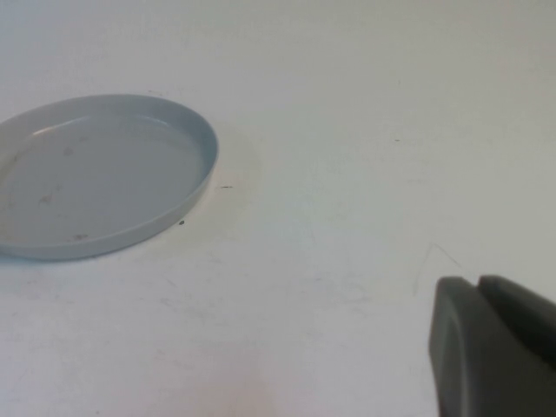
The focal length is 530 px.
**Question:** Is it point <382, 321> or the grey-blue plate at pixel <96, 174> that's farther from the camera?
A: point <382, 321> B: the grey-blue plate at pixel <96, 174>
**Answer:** B

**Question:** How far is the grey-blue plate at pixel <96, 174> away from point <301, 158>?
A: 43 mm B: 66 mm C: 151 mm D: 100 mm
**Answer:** C

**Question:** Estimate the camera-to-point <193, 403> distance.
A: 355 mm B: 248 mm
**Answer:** B

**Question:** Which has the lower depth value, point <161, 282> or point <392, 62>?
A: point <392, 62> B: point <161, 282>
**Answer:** B

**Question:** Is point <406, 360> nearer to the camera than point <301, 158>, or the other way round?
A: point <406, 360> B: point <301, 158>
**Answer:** A

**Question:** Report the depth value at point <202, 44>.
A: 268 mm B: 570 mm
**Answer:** B

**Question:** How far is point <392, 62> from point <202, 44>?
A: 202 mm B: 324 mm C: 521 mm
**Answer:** A

